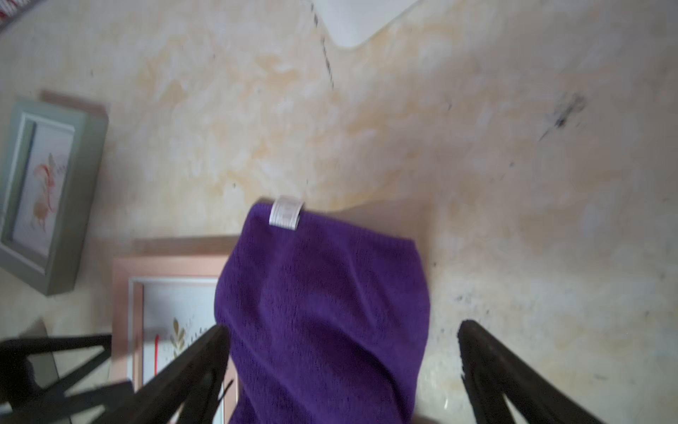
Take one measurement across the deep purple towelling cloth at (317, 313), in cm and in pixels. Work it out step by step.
Physical span: about 14.2 cm
Edge pixels: (215, 313), (429, 313)
Span in pixels = 429 - 215 = 214 px
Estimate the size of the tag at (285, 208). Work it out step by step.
Physical span: about 2.5 cm
Edge pixels: (281, 227), (289, 196)
Span in pixels = sqrt((289 - 281)^2 + (227 - 196)^2) = 32 px
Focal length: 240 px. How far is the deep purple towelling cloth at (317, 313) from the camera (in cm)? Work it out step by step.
Depth = focal length * physical span / span in pixels = 240 * 14.2 / 214 = 15.9 cm
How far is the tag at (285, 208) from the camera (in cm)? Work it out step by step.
Depth = focal length * physical span / span in pixels = 240 * 2.5 / 32 = 18.8 cm
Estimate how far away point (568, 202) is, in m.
0.142
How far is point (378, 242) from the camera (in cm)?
15.0
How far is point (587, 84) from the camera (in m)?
0.143
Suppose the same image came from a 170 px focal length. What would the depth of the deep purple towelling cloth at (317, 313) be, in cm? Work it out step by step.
Depth = focal length * physical span / span in pixels = 170 * 14.2 / 214 = 11.3 cm
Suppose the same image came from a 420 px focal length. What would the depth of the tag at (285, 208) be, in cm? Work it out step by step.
Depth = focal length * physical span / span in pixels = 420 * 2.5 / 32 = 32.8 cm
